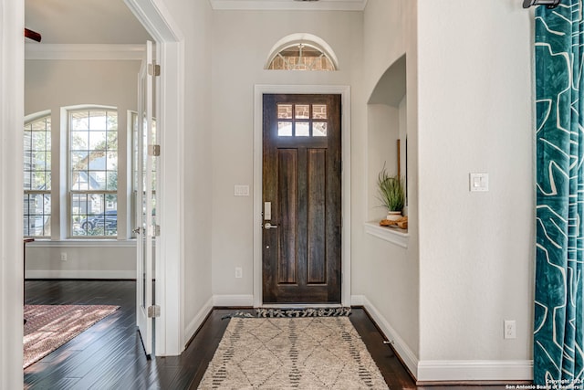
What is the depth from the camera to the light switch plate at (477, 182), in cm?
215.2
